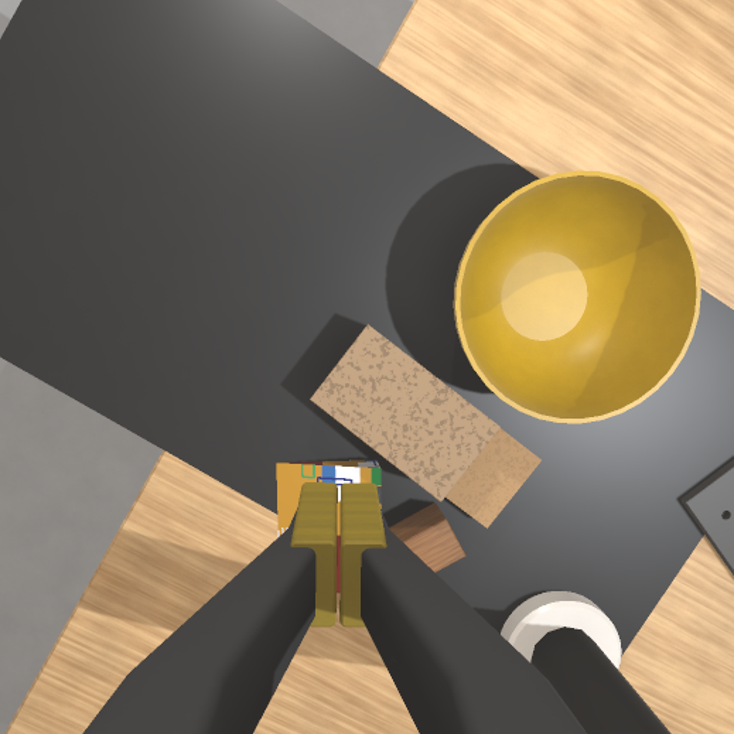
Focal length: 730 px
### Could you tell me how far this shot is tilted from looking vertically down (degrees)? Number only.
10

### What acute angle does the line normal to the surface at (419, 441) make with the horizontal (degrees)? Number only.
79

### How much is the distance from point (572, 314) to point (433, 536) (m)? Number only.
0.19

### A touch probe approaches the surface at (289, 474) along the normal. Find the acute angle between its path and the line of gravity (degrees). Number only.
18

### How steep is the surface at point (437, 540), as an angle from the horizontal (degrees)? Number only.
0

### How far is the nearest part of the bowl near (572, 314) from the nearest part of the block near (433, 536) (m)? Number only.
0.09

